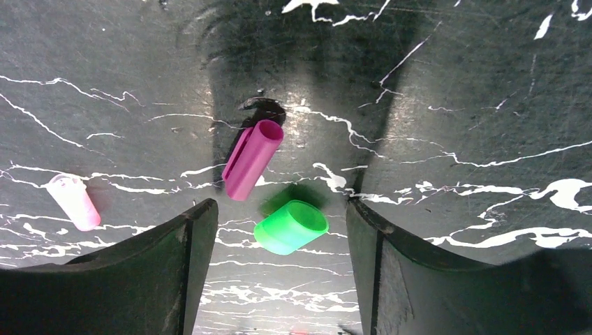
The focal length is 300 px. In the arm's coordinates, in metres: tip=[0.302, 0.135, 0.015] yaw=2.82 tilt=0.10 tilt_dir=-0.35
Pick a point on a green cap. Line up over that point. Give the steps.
Green cap: pixel (297, 223)
Going straight down, the gripper lands at: (280, 206)
Gap right in the image ≈ 0.010 m
Gap up in the image ≈ 0.002 m
Image right, in the arm's axes = (cos(yaw), sin(yaw)) = (cos(2.82), sin(2.82)) = (-0.949, 0.316)
Image up, in the arm's axes = (-sin(yaw), cos(yaw)) = (-0.316, -0.949)
Move = gap right × image right + gap up × image up = 0.010 × (-0.949, 0.316) + 0.002 × (-0.316, -0.949) = (-0.010, 0.001) m
Goal = tip + move = (0.302, 0.135) + (-0.010, 0.001) = (0.292, 0.136) m
Length of the move = √((-0.010)² + 0.001²) = 0.010 m
Lined up already (within 0.02 m)? 0.010 < 0.02, so yes
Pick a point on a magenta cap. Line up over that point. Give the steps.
Magenta cap: pixel (262, 137)
Going straight down, the gripper lands at: (280, 206)
Gap right in the image ≈ -0.004 m
Gap up in the image ≈ 0.052 m
Image right, in the arm's axes = (cos(yaw), sin(yaw)) = (cos(2.82), sin(2.82)) = (-0.949, 0.316)
Image up, in the arm's axes = (-sin(yaw), cos(yaw)) = (-0.316, -0.949)
Move = gap right × image right + gap up × image up = -0.004 × (-0.949, 0.316) + 0.052 × (-0.316, -0.949) = (-0.013, -0.051) m
Goal = tip + move = (0.302, 0.135) + (-0.013, -0.051) = (0.289, 0.084) m
Length of the move = √((-0.013)² + (-0.051)²) = 0.053 m
Lined up already (within 0.02 m)? 0.053 ≥ 0.02, so no
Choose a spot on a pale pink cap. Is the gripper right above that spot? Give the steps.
Pale pink cap: pixel (66, 188)
Going straight down, the gripper lands at: (280, 206)
Gap right in the image ≈ -0.105 m
Gap up in the image ≈ 0.007 m
Image right, in the arm's axes = (cos(yaw), sin(yaw)) = (cos(2.82), sin(2.82)) = (-0.949, 0.316)
Image up, in the arm's axes = (-sin(yaw), cos(yaw)) = (-0.316, -0.949)
Move = gap right × image right + gap up × image up = -0.105 × (-0.949, 0.316) + 0.007 × (-0.316, -0.949) = (0.097, -0.040) m
Goal = tip + move = (0.302, 0.135) + (0.097, -0.040) = (0.399, 0.095) m
Length of the move = √(0.097² + (-0.040)²) = 0.105 m
Lined up (within 0.02 m)? 0.105 ≥ 0.02, so no
